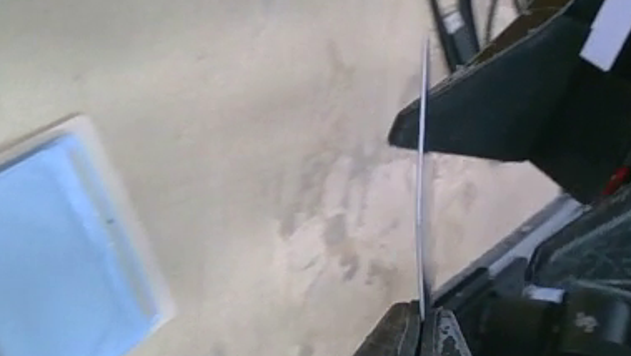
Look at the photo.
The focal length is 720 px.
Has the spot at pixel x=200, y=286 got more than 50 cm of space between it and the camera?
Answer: no
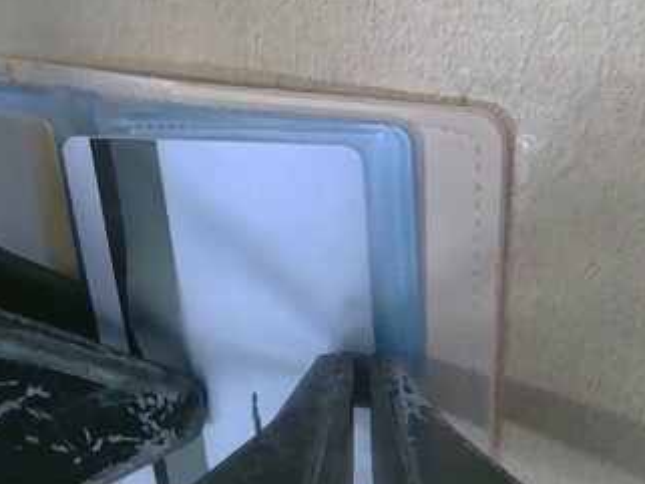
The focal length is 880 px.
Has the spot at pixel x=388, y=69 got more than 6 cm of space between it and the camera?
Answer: yes
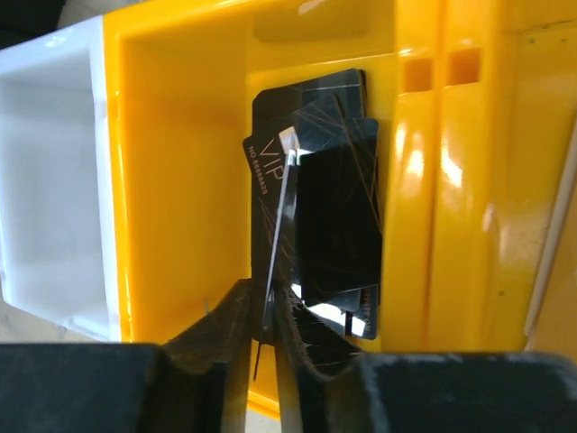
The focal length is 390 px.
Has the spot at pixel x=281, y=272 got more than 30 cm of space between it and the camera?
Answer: no
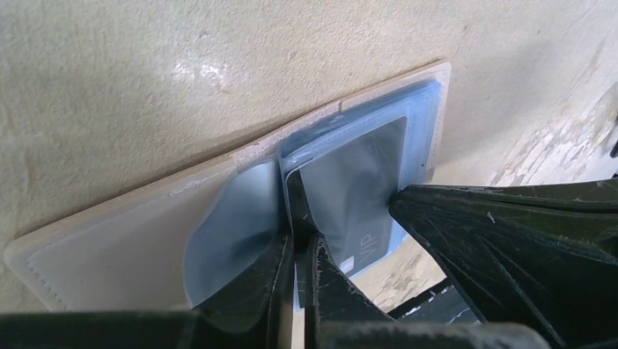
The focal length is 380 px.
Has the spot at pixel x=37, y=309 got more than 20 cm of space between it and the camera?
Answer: no
